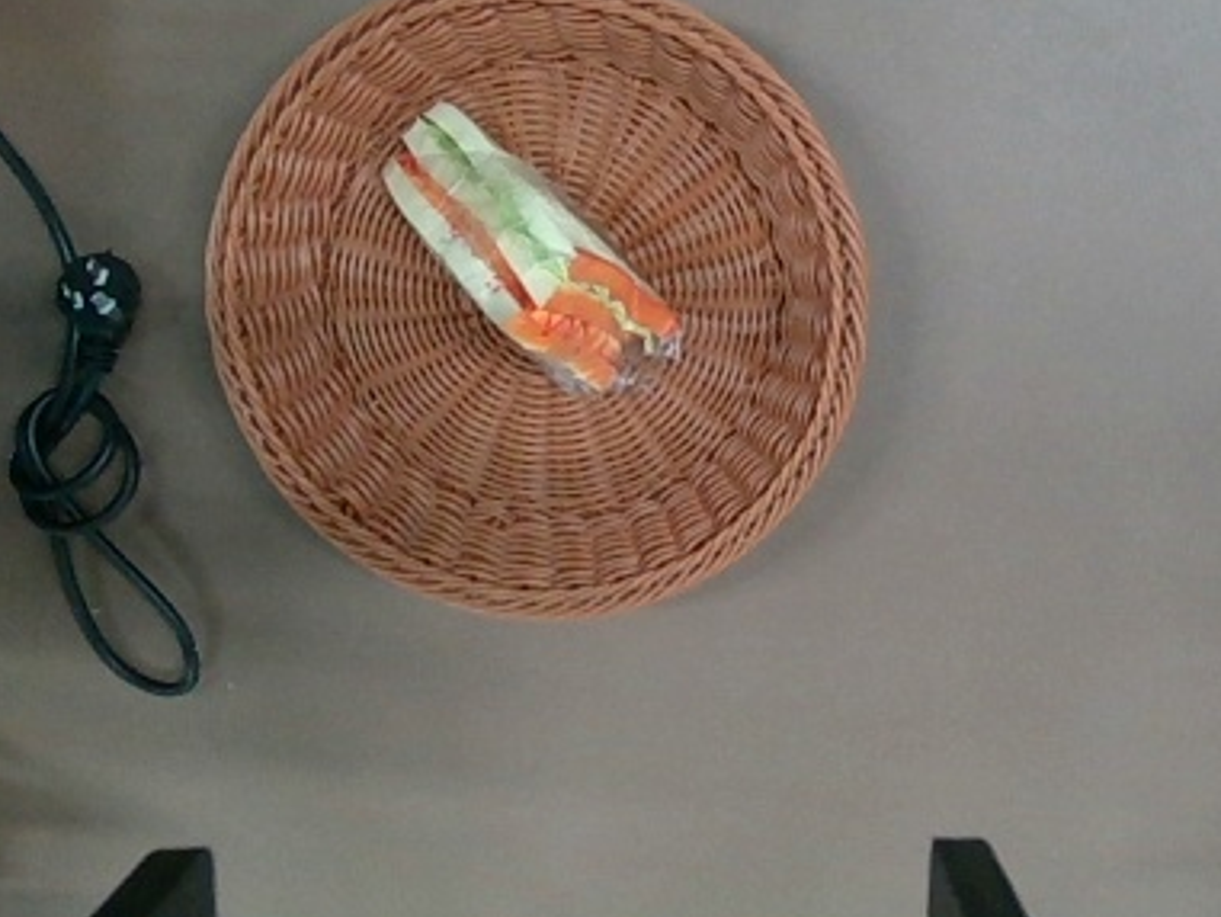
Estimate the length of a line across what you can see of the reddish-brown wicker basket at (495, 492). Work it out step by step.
Physical size: about 29.5 cm
Edge pixels: (209, 293), (866, 293)
Size in the image = 866 - 209 = 657 px
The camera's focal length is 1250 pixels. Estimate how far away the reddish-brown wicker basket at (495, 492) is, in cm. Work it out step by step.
Distance = focal length * physical size / size in the image = 1250 * 29.5 / 657 = 56.1 cm
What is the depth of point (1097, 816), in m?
0.653
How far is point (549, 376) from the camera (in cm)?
59.2
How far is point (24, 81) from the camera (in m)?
0.589
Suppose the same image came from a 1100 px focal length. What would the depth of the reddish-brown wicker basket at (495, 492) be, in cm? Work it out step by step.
Distance = focal length * physical size / size in the image = 1100 * 29.5 / 657 = 49.4 cm
